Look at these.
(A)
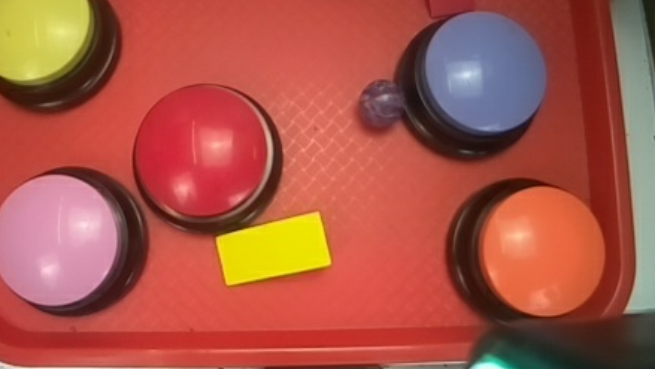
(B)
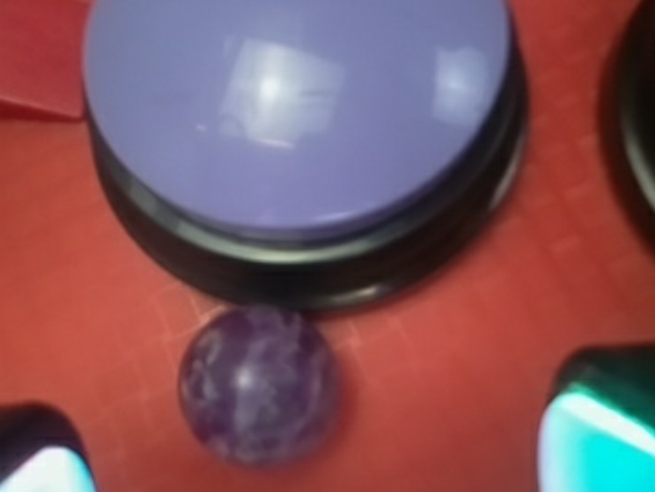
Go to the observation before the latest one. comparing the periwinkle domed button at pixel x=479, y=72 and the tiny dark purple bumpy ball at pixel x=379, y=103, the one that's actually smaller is the tiny dark purple bumpy ball.
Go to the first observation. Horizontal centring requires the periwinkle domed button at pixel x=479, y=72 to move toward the left.
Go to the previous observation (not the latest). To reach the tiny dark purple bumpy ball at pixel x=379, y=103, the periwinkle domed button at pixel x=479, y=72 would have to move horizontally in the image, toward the left.
